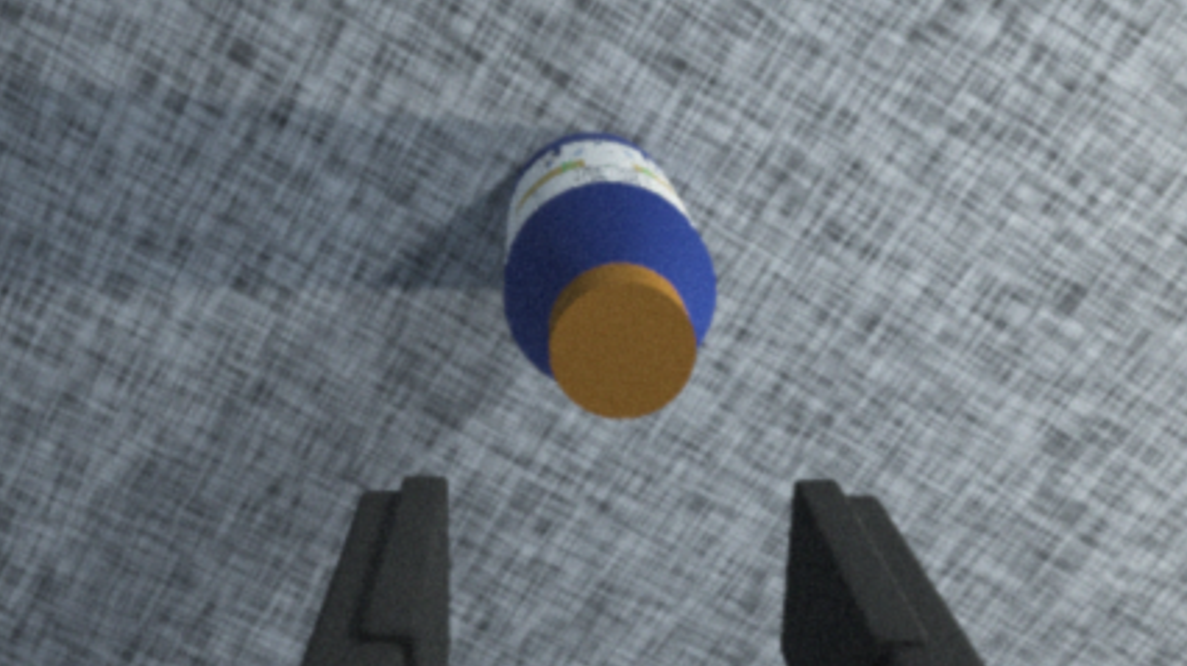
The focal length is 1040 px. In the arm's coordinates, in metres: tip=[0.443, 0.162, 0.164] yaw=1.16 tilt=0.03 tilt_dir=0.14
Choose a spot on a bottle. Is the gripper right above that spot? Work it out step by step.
Bottle: pixel (606, 277)
Going straight down, the gripper lands at: (584, 335)
Error right in the picture ≈ 0.005 m
Error up in the picture ≈ 0.011 m
Picture right, in the arm's axes = (cos(yaw), sin(yaw)) = (cos(1.16), sin(1.16)) = (0.399, 0.917)
Picture up, in the arm's axes = (-sin(yaw), cos(yaw)) = (-0.917, 0.399)
Move = error right × picture right + error up × picture up = 0.005 × (0.399, 0.917) + 0.011 × (-0.917, 0.399) = (-0.008, 0.009) m
Goal = tip + move = (0.443, 0.162) + (-0.008, 0.009) = (0.435, 0.171) m
Distance to move = √((-0.008)² + 0.009²) = 0.012 m
Lined up (within 0.02 m)? 0.012 < 0.02, so yes
